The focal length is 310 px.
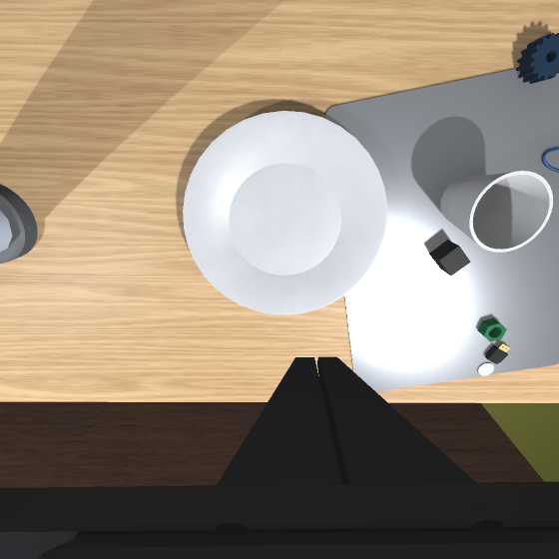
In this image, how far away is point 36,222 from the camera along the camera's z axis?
0.360 m

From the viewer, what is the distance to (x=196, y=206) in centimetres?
33.8

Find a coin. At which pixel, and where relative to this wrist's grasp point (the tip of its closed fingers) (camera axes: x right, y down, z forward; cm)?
[485, 368], offset (28.2, 10.3, 35.2)

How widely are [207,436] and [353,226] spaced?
626mm

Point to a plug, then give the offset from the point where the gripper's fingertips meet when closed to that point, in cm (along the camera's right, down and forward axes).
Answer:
(497, 353), offset (28.5, 7.7, 33.3)

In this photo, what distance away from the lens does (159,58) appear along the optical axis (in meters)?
0.301

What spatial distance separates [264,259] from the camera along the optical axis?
374 millimetres

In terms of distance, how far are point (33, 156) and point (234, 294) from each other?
0.854ft

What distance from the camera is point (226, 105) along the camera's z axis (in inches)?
12.48

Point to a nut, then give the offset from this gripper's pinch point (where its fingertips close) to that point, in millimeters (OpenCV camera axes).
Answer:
[494, 332], offset (276, 47, 326)

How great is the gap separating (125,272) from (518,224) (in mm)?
436

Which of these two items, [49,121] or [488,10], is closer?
[488,10]

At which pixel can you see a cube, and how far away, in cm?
(449, 258), 35.3 cm

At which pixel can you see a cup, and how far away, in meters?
[499,208], 0.333 meters

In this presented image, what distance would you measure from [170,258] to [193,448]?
523mm

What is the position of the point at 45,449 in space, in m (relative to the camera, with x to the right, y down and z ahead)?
(-0.521, 0.379, 0.694)

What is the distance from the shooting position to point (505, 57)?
0.304m

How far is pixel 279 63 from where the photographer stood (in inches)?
11.96

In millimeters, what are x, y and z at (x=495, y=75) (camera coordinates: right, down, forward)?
(213, -201, 308)

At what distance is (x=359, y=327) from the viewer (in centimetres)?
41.7

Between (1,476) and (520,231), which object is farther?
(1,476)

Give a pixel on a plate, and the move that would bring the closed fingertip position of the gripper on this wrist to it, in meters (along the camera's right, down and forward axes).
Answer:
[284,213], offset (-0.004, -0.099, 0.263)

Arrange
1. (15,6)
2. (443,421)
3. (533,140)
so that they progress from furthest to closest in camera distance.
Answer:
(443,421)
(533,140)
(15,6)
